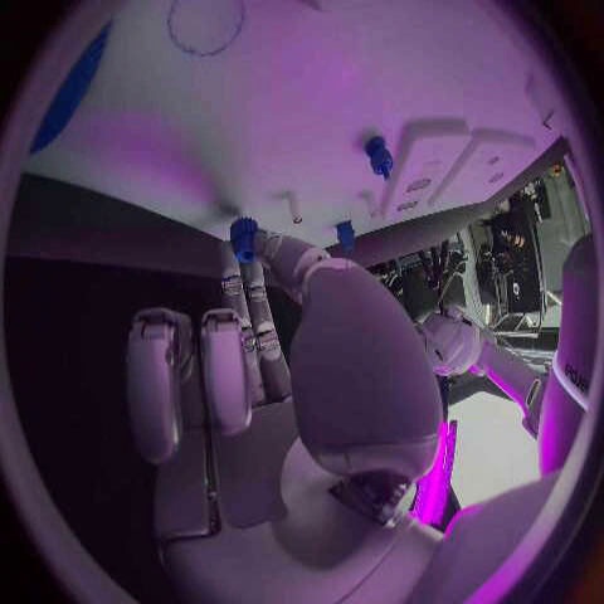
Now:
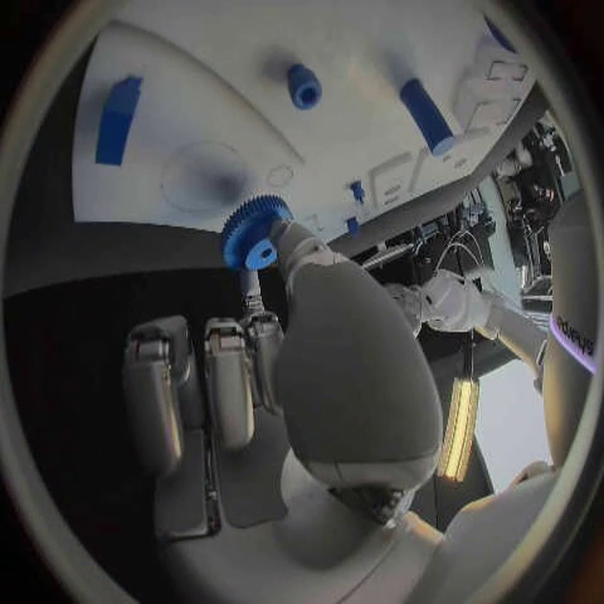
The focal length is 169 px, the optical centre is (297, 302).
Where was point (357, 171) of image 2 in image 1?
[391, 112]
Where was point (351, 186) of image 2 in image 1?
[370, 146]
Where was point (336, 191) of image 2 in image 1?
[341, 147]
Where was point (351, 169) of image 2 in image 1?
[385, 96]
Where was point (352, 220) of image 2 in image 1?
[347, 226]
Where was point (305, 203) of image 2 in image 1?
[276, 150]
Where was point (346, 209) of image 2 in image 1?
[344, 201]
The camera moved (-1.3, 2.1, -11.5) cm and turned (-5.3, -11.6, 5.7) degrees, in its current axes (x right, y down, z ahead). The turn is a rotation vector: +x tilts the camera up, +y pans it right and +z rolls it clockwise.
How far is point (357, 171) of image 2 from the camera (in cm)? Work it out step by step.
Same point in image 1: (391, 112)
Lens distortion: too large to triangulate
Estimated depth ~ 15.8 cm
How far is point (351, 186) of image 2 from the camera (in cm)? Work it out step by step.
Same point in image 1: (370, 146)
Lens distortion: too large to triangulate
Estimated depth ~ 18.1 cm
